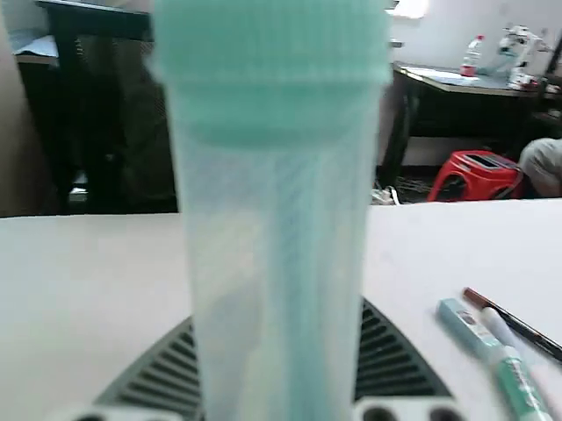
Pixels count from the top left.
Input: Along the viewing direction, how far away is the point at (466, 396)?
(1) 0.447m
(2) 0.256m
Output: 2
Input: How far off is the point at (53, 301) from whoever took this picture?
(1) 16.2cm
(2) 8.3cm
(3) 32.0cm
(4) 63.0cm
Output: 3
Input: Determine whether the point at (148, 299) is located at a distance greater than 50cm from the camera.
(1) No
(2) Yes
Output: 1
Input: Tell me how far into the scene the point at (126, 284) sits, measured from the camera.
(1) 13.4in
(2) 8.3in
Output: 1
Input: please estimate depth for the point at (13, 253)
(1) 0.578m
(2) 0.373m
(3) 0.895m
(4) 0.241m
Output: 2
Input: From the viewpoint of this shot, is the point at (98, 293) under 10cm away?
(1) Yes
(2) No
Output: 2
